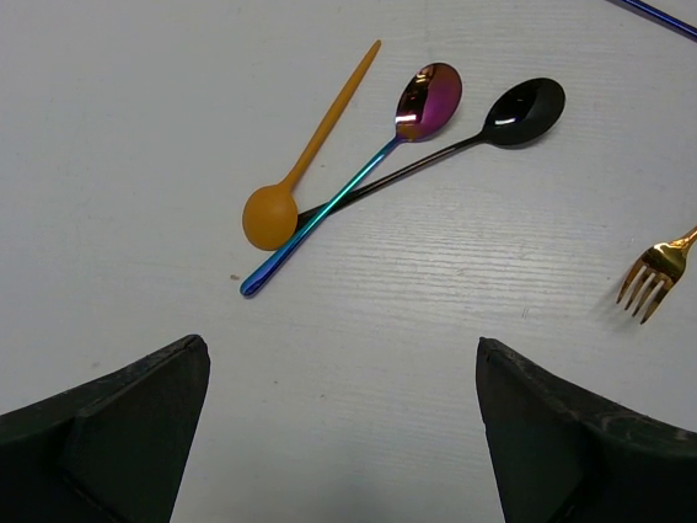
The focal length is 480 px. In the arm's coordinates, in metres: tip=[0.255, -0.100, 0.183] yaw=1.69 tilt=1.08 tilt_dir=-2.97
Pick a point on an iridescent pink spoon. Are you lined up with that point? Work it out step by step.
Iridescent pink spoon: pixel (433, 92)
Spot straight below the gripper: (374, 369)
Error right in the picture: about 0.041 m
Error up in the picture: about 0.179 m
Picture right, in the arm's axes = (cos(yaw), sin(yaw)) = (cos(1.69), sin(1.69)) = (-0.119, 0.993)
Picture up, in the arm's axes = (-sin(yaw), cos(yaw)) = (-0.993, -0.119)
Move = error right * picture right + error up * picture up = 0.041 * (-0.119, 0.993) + 0.179 * (-0.993, -0.119) = (-0.183, 0.019) m
Goal = tip + move = (0.255, -0.100) + (-0.183, 0.019) = (0.072, -0.081) m
Distance to move = sqrt((-0.183)^2 + 0.019^2) = 0.184 m
Lined up (within 0.02 m)? 0.184 >= 0.02, so no
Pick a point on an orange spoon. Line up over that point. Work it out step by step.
Orange spoon: pixel (269, 220)
Spot straight below the gripper: (374, 369)
Error right in the picture: about -0.072 m
Error up in the picture: about 0.100 m
Picture right, in the arm's axes = (cos(yaw), sin(yaw)) = (cos(1.69), sin(1.69)) = (-0.119, 0.993)
Picture up, in the arm's axes = (-sin(yaw), cos(yaw)) = (-0.993, -0.119)
Move = error right * picture right + error up * picture up = -0.072 * (-0.119, 0.993) + 0.100 * (-0.993, -0.119) = (-0.091, -0.083) m
Goal = tip + move = (0.255, -0.100) + (-0.091, -0.083) = (0.164, -0.183) m
Distance to move = sqrt((-0.091)^2 + (-0.083)^2) = 0.123 m
Lined up to begin with (within 0.02 m)? 0.123 >= 0.02, so no
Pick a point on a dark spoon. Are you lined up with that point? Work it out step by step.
Dark spoon: pixel (529, 110)
Spot straight below the gripper: (374, 369)
Error right in the picture: about 0.102 m
Error up in the picture: about 0.165 m
Picture right, in the arm's axes = (cos(yaw), sin(yaw)) = (cos(1.69), sin(1.69)) = (-0.119, 0.993)
Picture up, in the arm's axes = (-sin(yaw), cos(yaw)) = (-0.993, -0.119)
Move = error right * picture right + error up * picture up = 0.102 * (-0.119, 0.993) + 0.165 * (-0.993, -0.119) = (-0.176, 0.082) m
Goal = tip + move = (0.255, -0.100) + (-0.176, 0.082) = (0.079, -0.018) m
Distance to move = sqrt((-0.176)^2 + 0.082^2) = 0.194 m
Lined up (within 0.02 m)? 0.194 >= 0.02, so no
